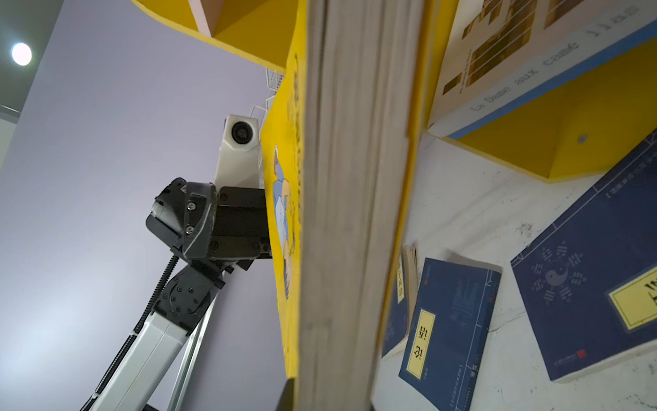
Compute the depth of the spot at (137,288) in camera coordinates.
A) 699 millimetres
B) 981 millimetres
Answer: A
How much distance separates the camera from the spot at (501,355)?
A) 344 millimetres
B) 1375 millimetres
C) 687 millimetres
D) 2751 millimetres
Answer: A
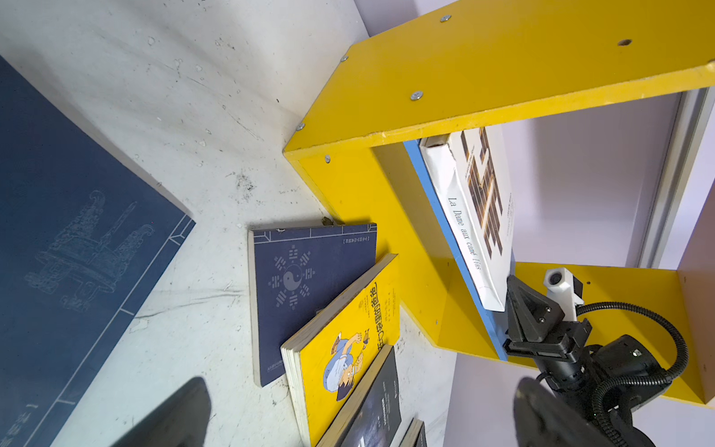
Compute the depth of the spot at (201,273) in camera coordinates.
A) 64 millimetres
B) 125 millimetres
C) 475 millimetres
D) 244 millimetres
Answer: D
How much distance separates the camera from the spot at (438,349)?
A) 1070 millimetres
B) 665 millimetres
C) 1722 millimetres
Answer: B
